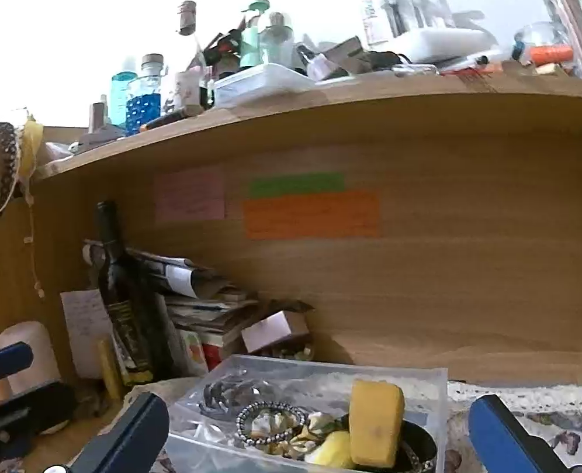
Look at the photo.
Depth check: is the spot at <540, 368> in front of the spot at <422, 449> from the camera's point of view?
=> no
Give the depth of the spot at <100, 460> relative to the camera. [cm] Just the number.
=> 6.3
Camera distance of the spot at <353, 137> in cm? Just the number.
=> 43.3
